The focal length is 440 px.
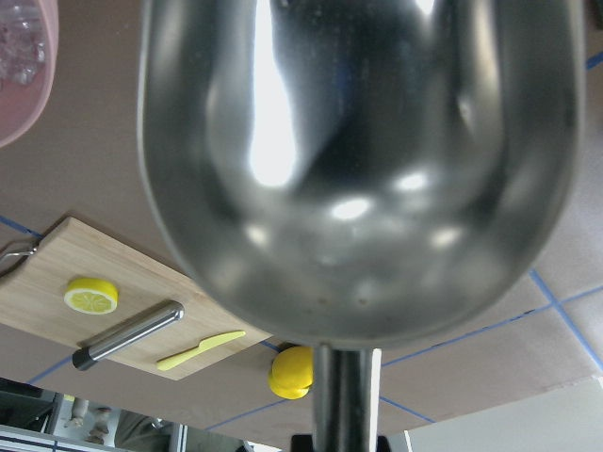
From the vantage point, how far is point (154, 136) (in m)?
0.12

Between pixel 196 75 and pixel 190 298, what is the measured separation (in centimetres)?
47.1

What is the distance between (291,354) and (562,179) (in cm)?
57.4

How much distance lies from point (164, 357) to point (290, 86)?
64.4cm

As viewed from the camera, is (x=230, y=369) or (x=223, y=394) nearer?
(x=230, y=369)

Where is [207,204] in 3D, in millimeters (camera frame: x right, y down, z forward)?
(-26, -5, 121)

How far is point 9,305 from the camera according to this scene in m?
0.55

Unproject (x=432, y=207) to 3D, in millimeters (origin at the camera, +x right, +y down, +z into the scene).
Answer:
(37, -5, 124)

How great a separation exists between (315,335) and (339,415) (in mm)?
19

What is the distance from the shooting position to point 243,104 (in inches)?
4.93

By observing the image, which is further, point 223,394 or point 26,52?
point 223,394

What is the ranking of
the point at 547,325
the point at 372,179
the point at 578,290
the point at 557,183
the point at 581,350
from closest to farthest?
the point at 372,179
the point at 557,183
the point at 578,290
the point at 547,325
the point at 581,350

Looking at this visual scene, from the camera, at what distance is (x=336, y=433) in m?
0.10

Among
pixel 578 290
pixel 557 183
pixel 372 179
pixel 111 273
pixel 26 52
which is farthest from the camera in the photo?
pixel 578 290

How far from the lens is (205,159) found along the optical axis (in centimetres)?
12.3

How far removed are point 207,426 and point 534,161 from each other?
1024 millimetres

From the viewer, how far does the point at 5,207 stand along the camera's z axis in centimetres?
44.3

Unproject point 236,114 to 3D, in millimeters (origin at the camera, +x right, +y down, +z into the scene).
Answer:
(-19, -32, 125)

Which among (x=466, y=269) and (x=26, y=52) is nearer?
(x=466, y=269)

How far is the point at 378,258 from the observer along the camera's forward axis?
117 millimetres

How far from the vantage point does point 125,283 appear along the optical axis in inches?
20.72

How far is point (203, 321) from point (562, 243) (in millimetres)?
478

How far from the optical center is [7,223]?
461 mm
